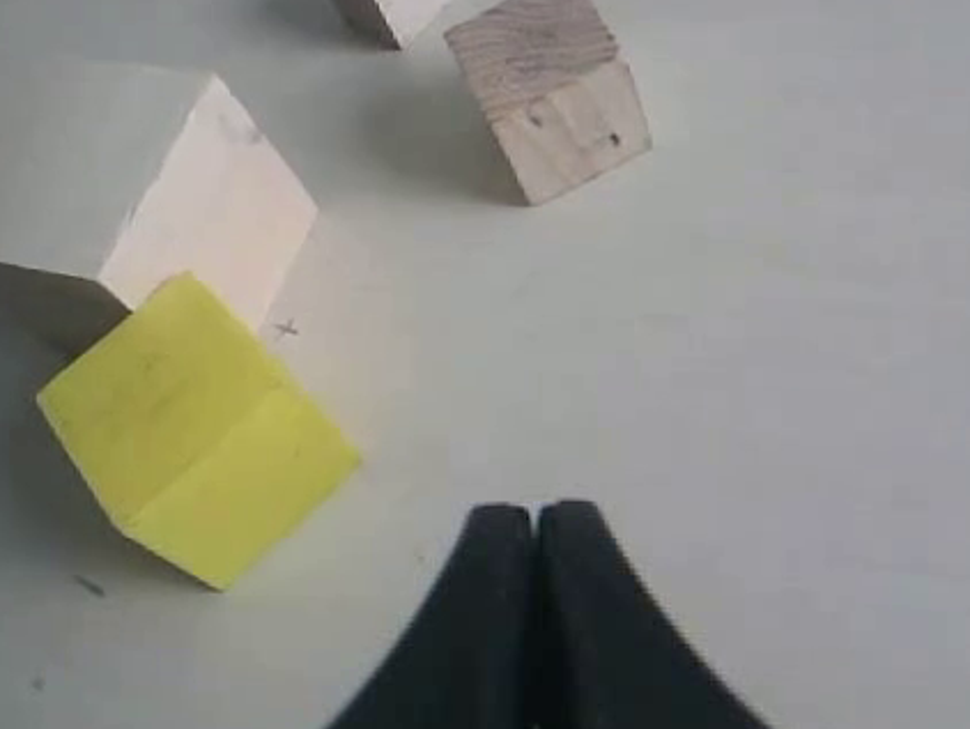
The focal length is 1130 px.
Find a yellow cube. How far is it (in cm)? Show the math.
Position in the image: (194, 438)
Opposite edges: (104, 338), (281, 537)
Apparent span = √((281 - 104)² + (537 - 338)²) = 266 px
Real span ≈ 8.1 cm
Depth = focal length · real span / apparent span = 1130 · 8.1 / 266 = 34.4 cm
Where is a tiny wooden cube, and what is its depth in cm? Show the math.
Position in the image: (548, 74)
Opposite edges: (511, 0), (597, 173)
Apparent span = √((597 - 511)² + (173 - 0)²) = 193 px
Real span ≈ 6.6 cm
Depth = focal length · real span / apparent span = 1130 · 6.6 / 193 = 38.6 cm
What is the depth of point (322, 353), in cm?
39.9
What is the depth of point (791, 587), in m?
0.311
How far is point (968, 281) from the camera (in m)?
0.343
